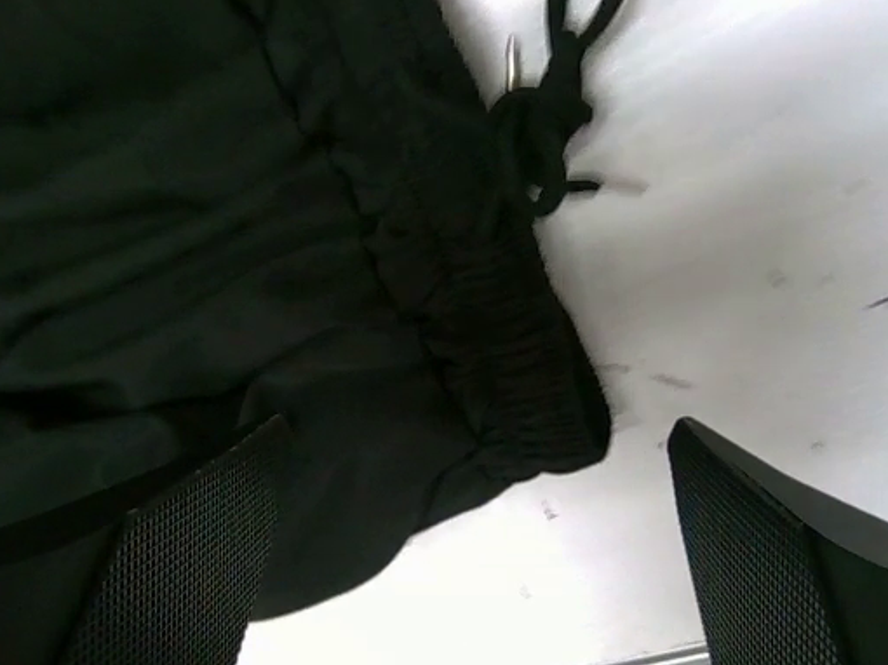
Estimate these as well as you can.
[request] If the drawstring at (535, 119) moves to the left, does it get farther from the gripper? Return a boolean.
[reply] false
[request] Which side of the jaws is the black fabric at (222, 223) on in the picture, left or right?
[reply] left
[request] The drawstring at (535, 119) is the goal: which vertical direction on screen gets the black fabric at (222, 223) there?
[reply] up
